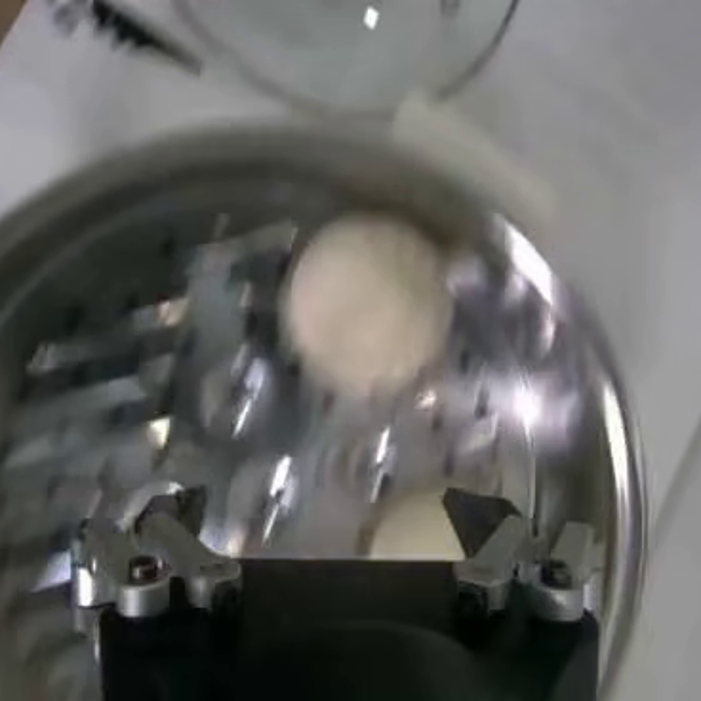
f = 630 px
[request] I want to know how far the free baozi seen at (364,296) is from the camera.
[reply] The free baozi seen at (364,296) sits about 0.266 meters away.
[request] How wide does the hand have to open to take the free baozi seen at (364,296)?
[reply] I'd estimate 0.083 meters.
